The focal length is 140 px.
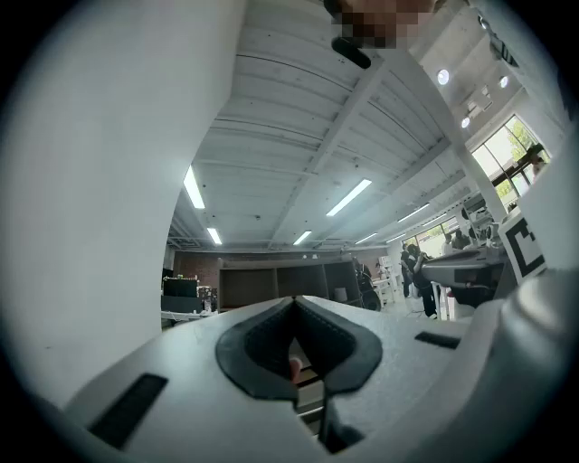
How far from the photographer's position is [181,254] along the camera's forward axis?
4061 millimetres

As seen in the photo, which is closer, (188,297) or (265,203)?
(188,297)

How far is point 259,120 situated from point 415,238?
18.501 ft

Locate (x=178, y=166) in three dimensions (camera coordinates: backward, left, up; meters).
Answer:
(-0.433, 0.454, 0.258)

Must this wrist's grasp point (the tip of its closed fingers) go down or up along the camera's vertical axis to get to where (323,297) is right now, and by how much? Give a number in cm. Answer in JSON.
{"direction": "down", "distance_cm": 37.0}

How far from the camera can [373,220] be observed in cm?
410.6

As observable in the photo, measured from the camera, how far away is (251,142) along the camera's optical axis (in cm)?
162.2

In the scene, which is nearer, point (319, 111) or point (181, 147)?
point (181, 147)

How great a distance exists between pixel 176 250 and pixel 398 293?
806.5cm

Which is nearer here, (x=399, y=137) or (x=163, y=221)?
(x=163, y=221)

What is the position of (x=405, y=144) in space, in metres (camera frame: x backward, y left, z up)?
(-1.655, -1.935, 1.448)

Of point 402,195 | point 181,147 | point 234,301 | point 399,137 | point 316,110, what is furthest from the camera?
point 402,195

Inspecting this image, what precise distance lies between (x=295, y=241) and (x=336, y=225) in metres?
1.447

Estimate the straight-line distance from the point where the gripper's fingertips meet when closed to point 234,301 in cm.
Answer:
79.6

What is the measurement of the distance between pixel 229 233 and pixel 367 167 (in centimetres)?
412.0

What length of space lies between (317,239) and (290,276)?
3772mm

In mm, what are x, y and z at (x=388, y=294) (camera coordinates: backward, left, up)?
(-3705, -3245, -2133)

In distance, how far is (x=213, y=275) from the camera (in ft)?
13.437

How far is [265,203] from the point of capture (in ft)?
9.777

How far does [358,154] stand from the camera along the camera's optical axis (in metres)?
1.892

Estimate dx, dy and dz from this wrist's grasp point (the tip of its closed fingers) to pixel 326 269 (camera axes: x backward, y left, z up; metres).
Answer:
(-0.862, -0.256, -0.236)

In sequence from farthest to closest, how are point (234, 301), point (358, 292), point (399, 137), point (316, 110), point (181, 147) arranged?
1. point (399, 137)
2. point (316, 110)
3. point (358, 292)
4. point (234, 301)
5. point (181, 147)

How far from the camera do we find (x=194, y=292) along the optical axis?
187.4 centimetres

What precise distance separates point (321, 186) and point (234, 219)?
2307 millimetres

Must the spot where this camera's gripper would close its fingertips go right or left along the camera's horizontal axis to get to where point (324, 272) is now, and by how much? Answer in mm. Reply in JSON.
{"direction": "right", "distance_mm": 203}

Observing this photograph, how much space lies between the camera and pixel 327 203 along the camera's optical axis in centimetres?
320.3

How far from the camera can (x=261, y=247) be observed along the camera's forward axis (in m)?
4.652
